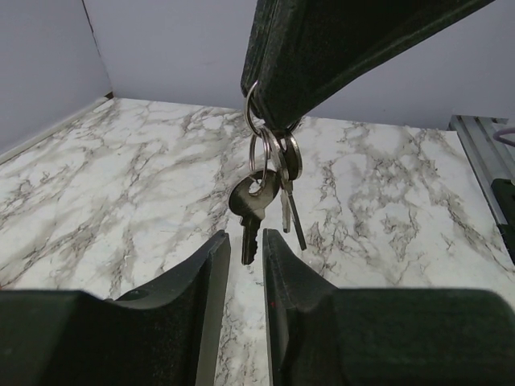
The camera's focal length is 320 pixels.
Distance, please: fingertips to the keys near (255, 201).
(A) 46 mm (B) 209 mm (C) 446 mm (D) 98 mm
A
